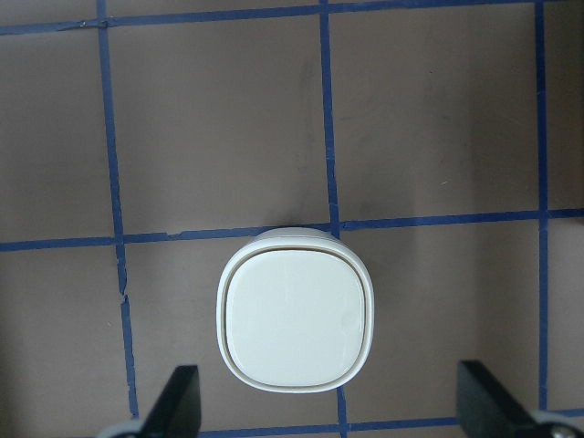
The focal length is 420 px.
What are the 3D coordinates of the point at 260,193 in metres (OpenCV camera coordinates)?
(-0.037, -0.030, 0.480)

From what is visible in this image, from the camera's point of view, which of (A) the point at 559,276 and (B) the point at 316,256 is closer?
(B) the point at 316,256

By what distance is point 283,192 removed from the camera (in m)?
0.48

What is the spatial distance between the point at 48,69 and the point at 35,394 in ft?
1.23

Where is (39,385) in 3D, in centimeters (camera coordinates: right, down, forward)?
(-29.7, 19.4, 49.5)

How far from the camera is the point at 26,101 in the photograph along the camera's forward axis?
471 millimetres

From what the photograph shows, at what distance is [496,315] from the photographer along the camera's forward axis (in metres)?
0.49

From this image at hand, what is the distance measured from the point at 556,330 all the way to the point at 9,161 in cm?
65.8

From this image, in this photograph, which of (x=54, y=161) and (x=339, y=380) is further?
(x=54, y=161)

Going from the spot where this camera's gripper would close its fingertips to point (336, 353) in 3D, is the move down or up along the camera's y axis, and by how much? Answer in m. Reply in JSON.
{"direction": "down", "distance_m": 0.055}

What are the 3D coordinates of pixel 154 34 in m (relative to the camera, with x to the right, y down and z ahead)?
(-0.152, -0.205, 0.465)

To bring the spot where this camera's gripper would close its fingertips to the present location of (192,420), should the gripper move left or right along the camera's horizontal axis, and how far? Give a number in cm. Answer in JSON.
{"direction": "left", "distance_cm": 4.4}

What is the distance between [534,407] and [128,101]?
1.931 ft

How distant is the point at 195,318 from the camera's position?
1.609 feet

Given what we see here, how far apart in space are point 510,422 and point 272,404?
1.409ft

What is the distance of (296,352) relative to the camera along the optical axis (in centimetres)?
35.7

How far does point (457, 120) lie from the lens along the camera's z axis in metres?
0.47

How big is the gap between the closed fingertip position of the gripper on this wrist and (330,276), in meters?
0.19

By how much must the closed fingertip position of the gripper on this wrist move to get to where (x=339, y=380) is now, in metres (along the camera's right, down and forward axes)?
(0.028, 0.079, 0.202)

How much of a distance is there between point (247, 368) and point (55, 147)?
331 millimetres

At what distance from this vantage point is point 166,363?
494 millimetres

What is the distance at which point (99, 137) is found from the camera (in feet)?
1.56

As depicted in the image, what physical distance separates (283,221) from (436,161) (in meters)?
0.19

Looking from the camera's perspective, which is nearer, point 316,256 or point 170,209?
point 316,256

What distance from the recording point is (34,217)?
1.578 ft
